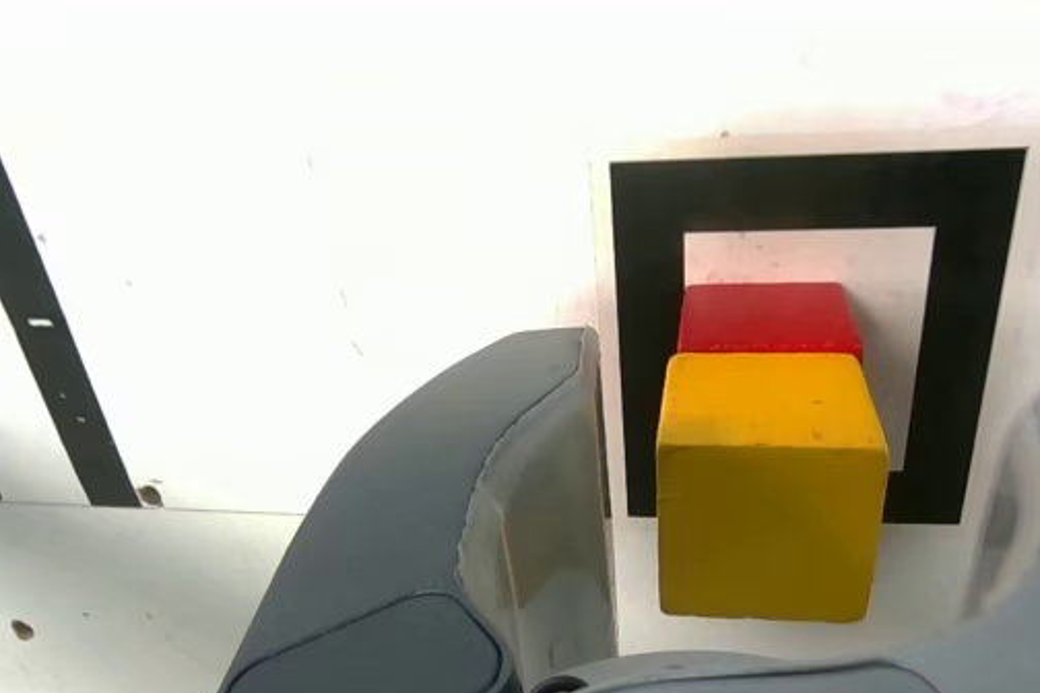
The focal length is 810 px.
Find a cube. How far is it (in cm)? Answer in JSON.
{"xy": [725, 316], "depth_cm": 19.0}
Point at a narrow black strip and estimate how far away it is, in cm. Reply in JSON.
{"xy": [106, 477], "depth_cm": 27.2}
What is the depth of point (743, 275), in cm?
20.8
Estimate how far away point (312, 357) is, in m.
0.238
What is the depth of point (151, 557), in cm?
28.7
